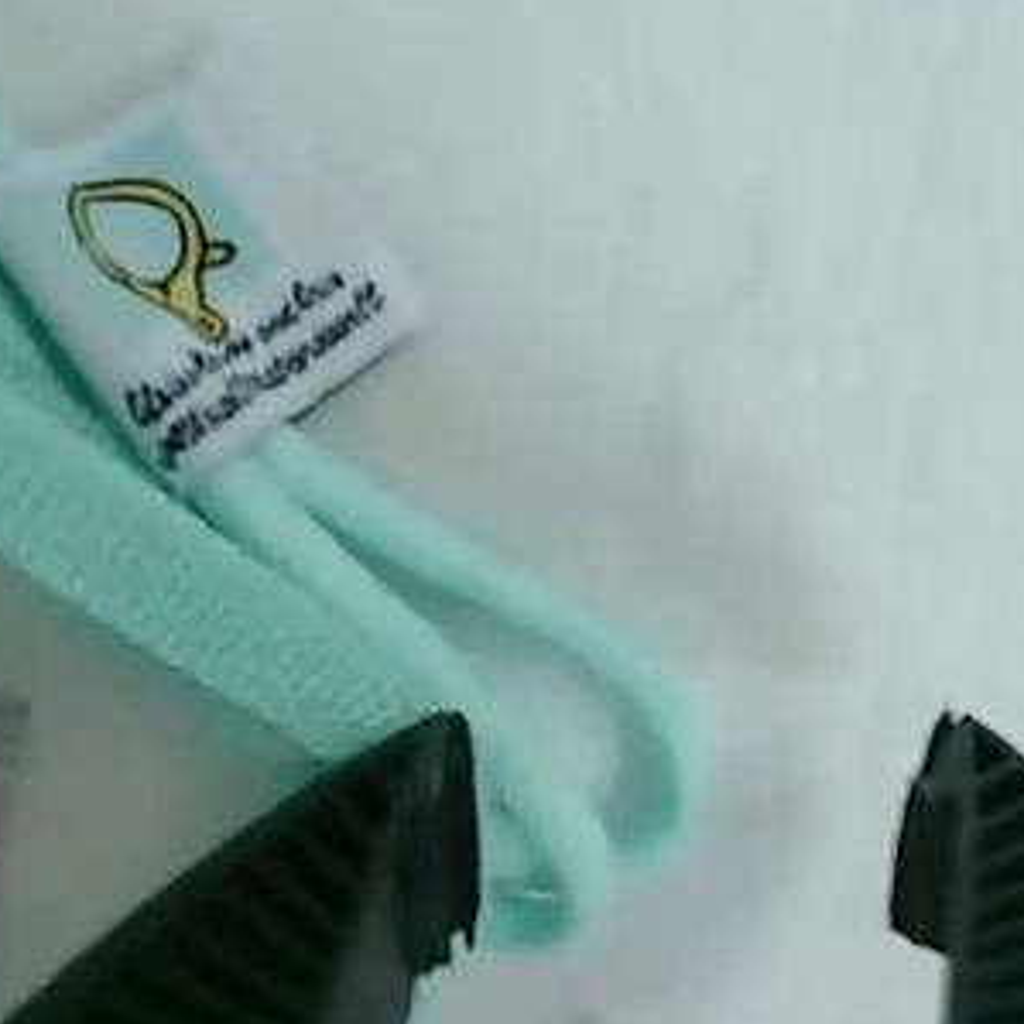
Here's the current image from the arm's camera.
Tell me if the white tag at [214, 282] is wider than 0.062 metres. No
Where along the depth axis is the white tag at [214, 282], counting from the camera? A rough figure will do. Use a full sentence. The photo places the white tag at [214, 282] at a depth of 0.14 metres.
